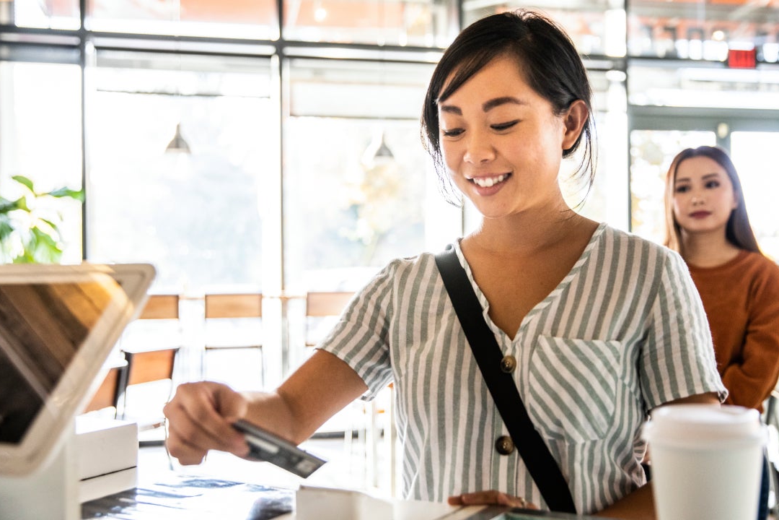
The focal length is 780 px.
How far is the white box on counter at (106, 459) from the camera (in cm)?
106.2
